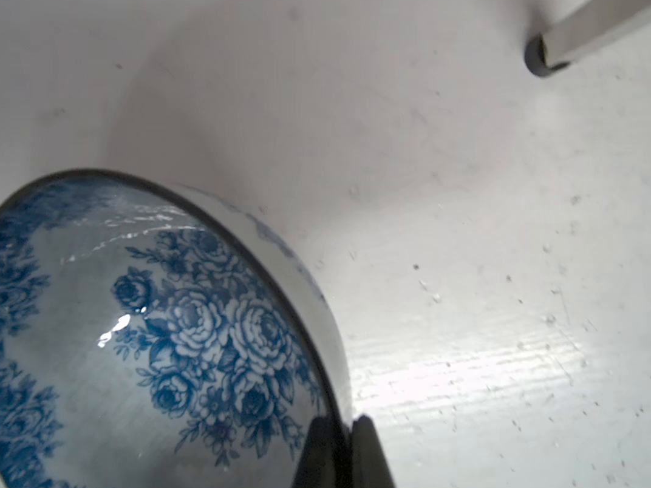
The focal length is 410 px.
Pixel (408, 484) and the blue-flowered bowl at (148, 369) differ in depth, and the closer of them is the blue-flowered bowl at (148, 369).
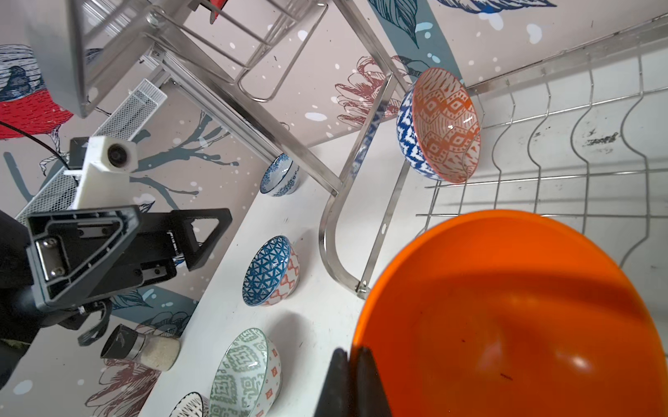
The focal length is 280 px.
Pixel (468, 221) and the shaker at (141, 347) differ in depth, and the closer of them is pixel (468, 221).
